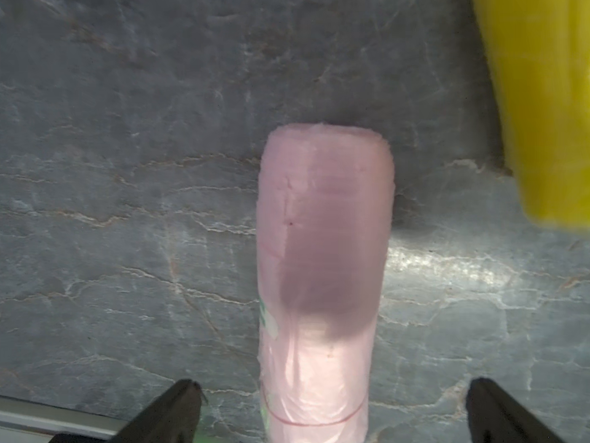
How far left/right, up/down and in/out from the fingertips is the pink roll at (323, 290)? No need to be exact.
Shift 0 centimeters left, 3 centimeters up and 1 centimeter forward.
